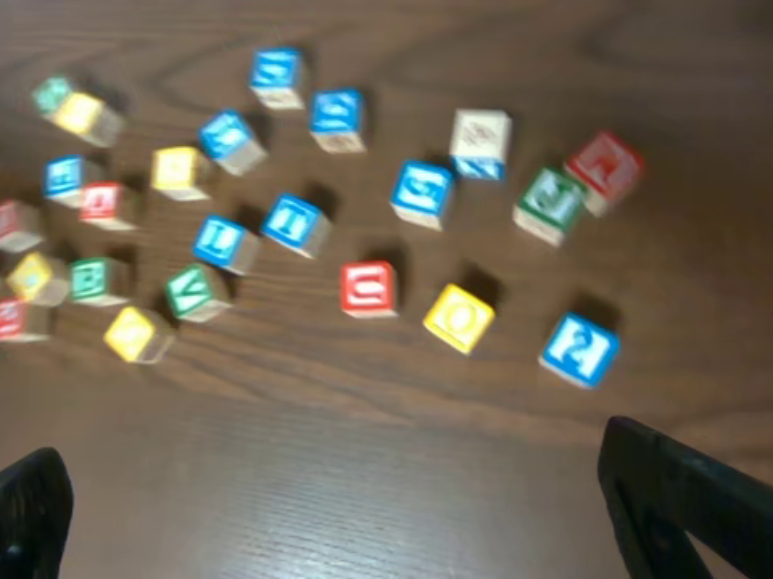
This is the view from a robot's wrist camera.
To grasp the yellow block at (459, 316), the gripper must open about 3.2 cm.
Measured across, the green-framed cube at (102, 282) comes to 4.0 cm.
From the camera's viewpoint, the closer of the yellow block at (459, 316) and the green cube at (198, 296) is the yellow block.
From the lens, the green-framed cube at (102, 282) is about 38.3 cm away.
